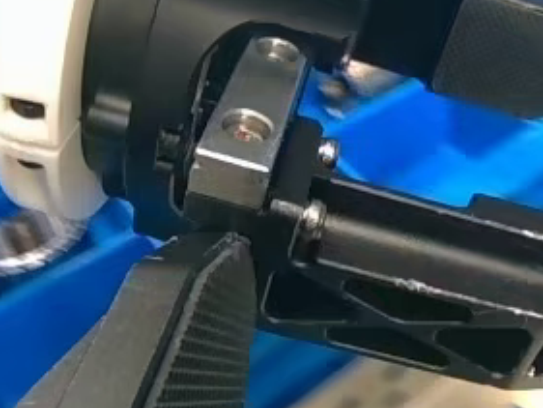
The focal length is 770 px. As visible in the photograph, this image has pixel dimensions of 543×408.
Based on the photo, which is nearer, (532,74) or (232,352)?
(232,352)

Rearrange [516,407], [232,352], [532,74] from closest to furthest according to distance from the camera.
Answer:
1. [232,352]
2. [532,74]
3. [516,407]

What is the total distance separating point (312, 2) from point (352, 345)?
55mm

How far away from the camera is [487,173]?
0.199m

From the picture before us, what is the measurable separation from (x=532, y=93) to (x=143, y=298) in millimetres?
113

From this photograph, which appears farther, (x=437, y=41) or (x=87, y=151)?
(x=437, y=41)

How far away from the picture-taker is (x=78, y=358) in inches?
2.91

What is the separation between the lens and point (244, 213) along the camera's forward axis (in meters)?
0.106

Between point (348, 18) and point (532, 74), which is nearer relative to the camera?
point (348, 18)

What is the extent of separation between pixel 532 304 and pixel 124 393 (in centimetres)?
6.1

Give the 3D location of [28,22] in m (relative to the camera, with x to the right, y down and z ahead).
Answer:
(-0.034, -0.026, 0.115)

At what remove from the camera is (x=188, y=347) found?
0.255 feet

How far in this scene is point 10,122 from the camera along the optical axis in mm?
121

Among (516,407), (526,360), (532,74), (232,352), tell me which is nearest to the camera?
(232,352)

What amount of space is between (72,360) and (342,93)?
0.200m

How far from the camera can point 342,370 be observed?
20.8 centimetres

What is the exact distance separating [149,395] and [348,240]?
4.6 cm

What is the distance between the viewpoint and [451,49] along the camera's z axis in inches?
6.41

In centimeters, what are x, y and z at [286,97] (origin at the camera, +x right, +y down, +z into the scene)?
(0.2, -1.5, 11.0)

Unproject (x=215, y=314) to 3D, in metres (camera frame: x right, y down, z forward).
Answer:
(-0.006, 0.012, 0.086)

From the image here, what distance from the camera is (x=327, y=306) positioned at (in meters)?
0.119

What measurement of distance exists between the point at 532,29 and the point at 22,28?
0.099 meters

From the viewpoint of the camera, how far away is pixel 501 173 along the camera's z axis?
198 millimetres
